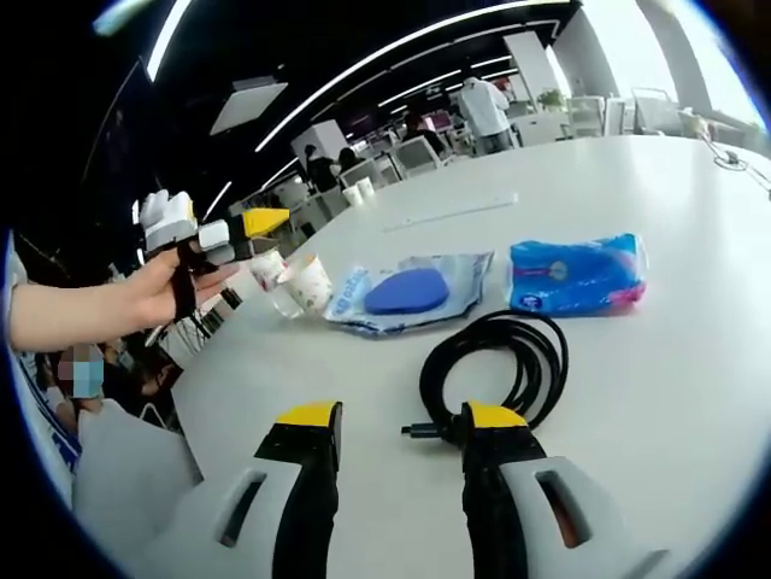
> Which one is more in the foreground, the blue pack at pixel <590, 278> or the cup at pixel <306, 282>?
blue pack
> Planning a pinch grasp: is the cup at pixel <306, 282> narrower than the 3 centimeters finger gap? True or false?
False
